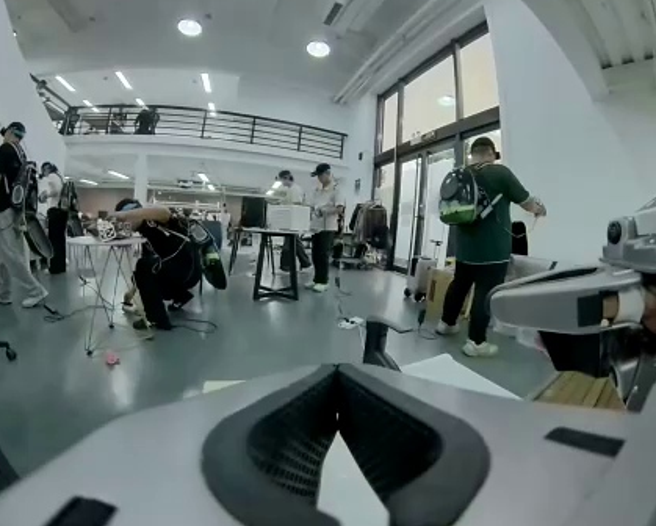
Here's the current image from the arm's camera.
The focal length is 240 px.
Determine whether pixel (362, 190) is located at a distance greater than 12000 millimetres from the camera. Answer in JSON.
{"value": false}
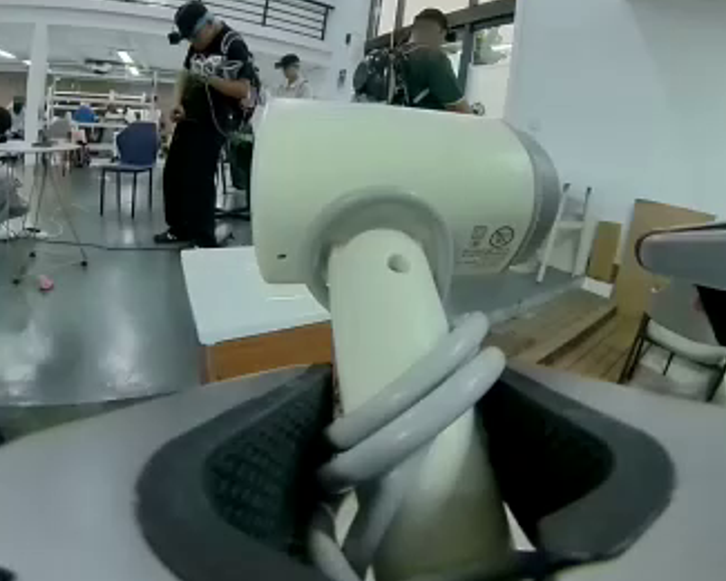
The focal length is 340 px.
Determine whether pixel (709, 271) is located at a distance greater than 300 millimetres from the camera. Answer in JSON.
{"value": false}
